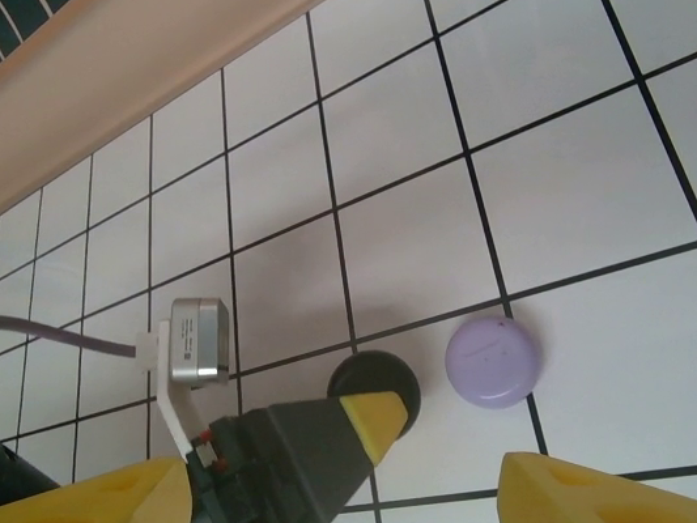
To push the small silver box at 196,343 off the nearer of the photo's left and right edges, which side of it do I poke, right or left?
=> right
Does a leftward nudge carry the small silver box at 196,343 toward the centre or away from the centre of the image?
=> away from the centre
